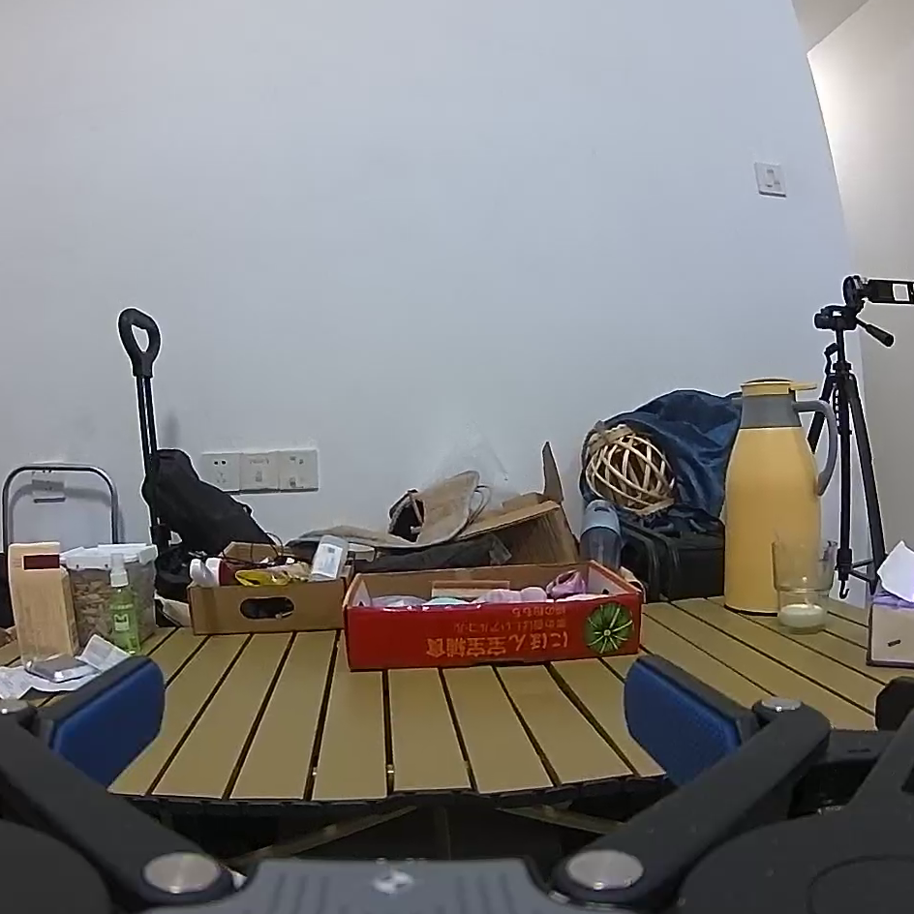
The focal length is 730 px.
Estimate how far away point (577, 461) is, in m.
1.542
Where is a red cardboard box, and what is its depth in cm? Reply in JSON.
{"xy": [491, 631], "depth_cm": 75.2}
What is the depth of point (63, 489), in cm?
150.9
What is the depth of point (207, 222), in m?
1.496
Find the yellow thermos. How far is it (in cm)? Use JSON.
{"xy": [772, 498], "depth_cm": 83.5}
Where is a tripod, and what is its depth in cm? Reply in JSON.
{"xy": [850, 440], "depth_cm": 132.5}
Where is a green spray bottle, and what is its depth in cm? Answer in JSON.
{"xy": [124, 602], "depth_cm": 84.6}
